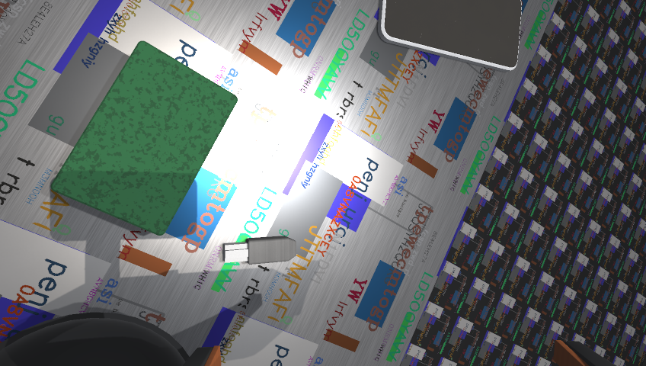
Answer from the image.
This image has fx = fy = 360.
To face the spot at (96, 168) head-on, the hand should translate 13.5 cm left and 3.6 cm up.
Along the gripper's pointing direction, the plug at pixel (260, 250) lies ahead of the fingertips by 14.4 cm.
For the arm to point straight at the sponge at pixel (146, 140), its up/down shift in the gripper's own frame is 5.0 cm up.
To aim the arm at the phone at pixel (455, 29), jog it 9.2 cm right and 13.6 cm up.
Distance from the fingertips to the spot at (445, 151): 24.1 cm.
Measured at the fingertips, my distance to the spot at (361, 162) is 19.5 cm.
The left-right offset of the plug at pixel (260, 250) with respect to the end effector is 5.9 cm left.
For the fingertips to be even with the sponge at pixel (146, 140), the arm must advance 11.0 cm.
